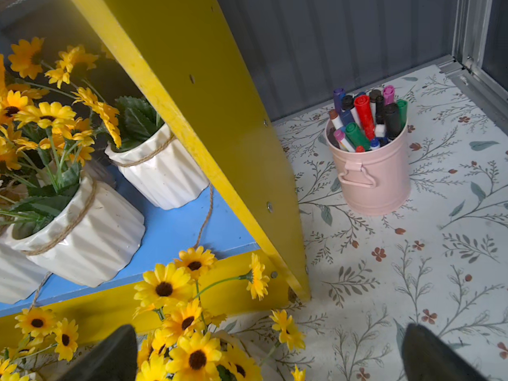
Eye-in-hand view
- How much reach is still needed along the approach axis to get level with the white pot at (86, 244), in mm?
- Roughly 139mm.
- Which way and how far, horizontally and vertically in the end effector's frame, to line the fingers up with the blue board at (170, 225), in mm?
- Move the gripper 117mm to the left and 83mm down.
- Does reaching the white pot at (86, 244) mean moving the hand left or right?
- Hmm, left.
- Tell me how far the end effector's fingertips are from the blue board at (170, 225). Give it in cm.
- My estimate: 23.6cm.
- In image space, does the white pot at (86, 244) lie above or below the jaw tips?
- The white pot at (86, 244) appears above the jaw tips in the image.
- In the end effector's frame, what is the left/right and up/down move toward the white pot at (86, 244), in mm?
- The alignment correction needed for the white pot at (86, 244) in the gripper frame is 175mm to the left and 70mm down.
